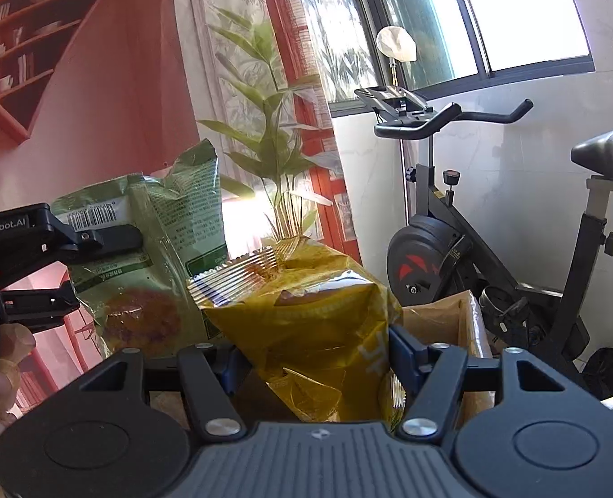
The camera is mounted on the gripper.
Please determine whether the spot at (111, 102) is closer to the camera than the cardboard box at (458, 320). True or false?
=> False.
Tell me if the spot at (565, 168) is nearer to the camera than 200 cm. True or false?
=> True.
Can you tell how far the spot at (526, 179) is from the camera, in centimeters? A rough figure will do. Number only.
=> 98
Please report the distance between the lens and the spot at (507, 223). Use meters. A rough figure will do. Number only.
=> 1.13
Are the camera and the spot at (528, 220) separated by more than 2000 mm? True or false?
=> False.
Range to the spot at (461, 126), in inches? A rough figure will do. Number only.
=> 46
